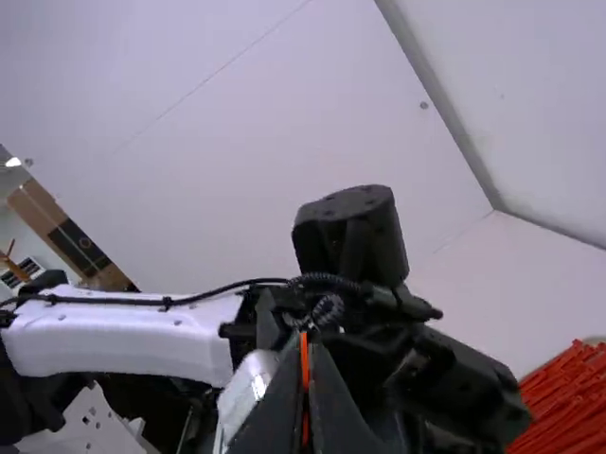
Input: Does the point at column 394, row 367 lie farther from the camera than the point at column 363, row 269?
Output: no
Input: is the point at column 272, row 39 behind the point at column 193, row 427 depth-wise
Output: no
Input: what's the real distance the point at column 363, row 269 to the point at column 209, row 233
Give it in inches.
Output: 25.3 in
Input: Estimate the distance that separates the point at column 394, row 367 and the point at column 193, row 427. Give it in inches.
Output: 89.7 in
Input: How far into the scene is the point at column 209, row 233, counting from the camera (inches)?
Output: 32.4 in
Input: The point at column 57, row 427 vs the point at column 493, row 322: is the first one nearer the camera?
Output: yes
